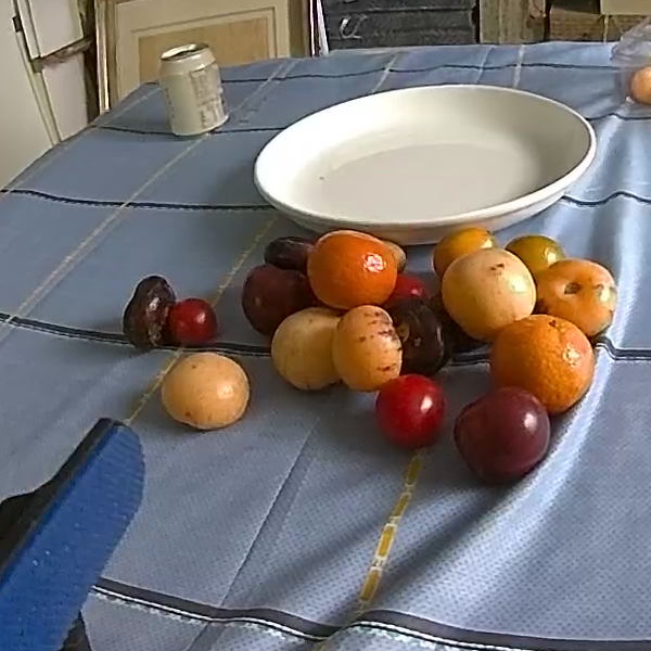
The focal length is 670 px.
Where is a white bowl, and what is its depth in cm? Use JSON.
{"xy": [410, 164], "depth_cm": 53.5}
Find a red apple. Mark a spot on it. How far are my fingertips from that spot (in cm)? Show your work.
Where the fingertips would meet: pixel (419, 423), depth ≈ 12.9 cm
Red apple: pixel (410, 404), depth ≈ 28.6 cm
Forward = object depth - fingertip depth = 28.6 - 12.9 = 15.7 cm
Right of the fingertips ≈ -0.3 cm
Down from the fingertips ≈ 3.5 cm
Straight-line distance = sqrt(forward^2 + right^2 + down^2) = sqrt(15.7^2 + (-0.3)^2 + 3.5^2) = 16.1 cm
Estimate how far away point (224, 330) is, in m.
0.38
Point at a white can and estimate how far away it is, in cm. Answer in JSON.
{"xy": [187, 71], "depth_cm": 63.5}
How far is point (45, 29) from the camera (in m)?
1.50
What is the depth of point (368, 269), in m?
0.33
